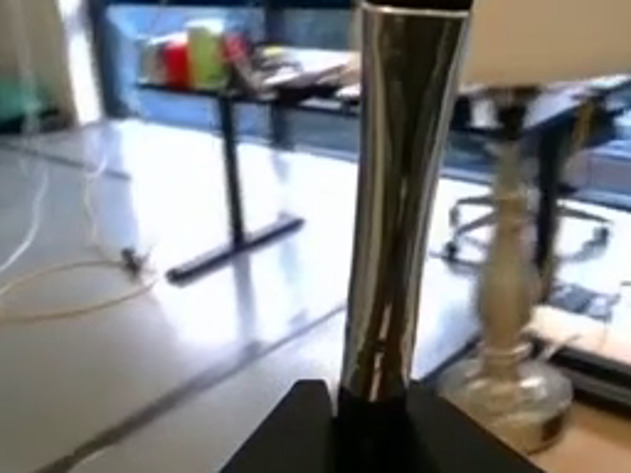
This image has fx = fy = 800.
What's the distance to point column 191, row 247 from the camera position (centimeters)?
It's roughly 343.2 centimeters from the lens.
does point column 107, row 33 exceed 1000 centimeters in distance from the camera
no
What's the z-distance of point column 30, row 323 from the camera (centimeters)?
282.1 centimeters.
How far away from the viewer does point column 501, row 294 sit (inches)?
Looks like 29.5 inches.
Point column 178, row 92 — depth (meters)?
Somewhere near 2.770 meters.
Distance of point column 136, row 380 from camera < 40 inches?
no
